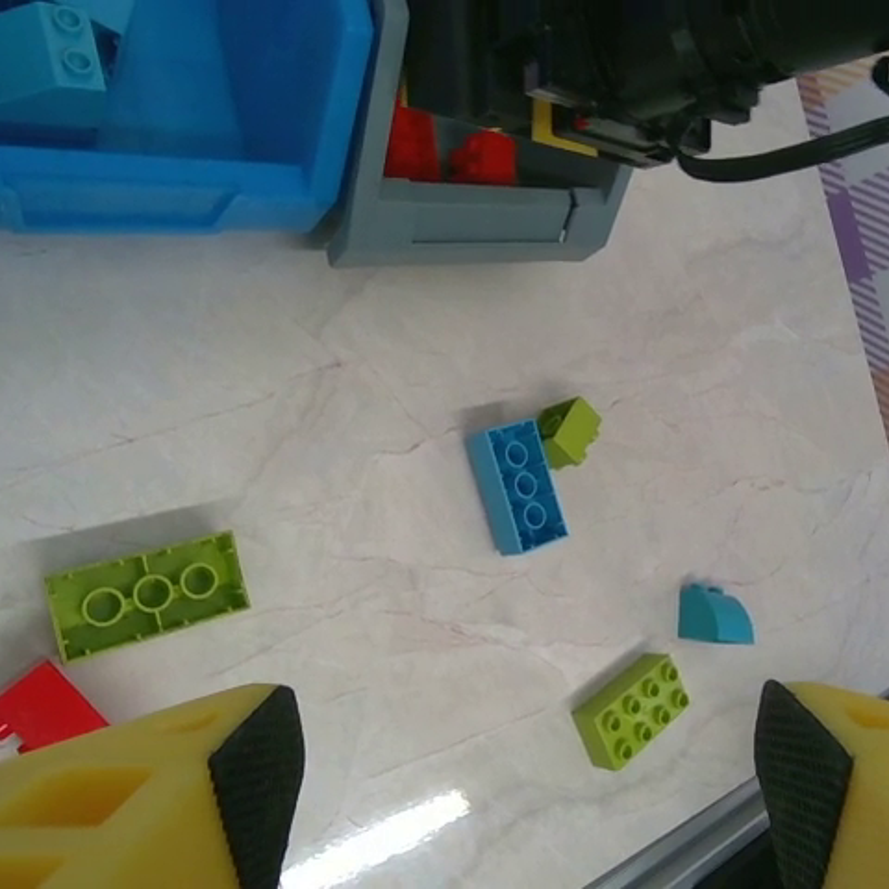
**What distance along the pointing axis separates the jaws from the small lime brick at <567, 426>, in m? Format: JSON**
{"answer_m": 0.274}

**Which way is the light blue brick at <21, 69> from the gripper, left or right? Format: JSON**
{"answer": "left"}

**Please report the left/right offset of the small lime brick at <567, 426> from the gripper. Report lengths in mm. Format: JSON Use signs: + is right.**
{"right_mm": 23}

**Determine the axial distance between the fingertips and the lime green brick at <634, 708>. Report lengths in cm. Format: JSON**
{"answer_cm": 21.5}

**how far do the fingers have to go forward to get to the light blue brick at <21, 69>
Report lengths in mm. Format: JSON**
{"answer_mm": 221}

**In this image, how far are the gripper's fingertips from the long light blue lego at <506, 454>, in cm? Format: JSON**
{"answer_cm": 27.0}

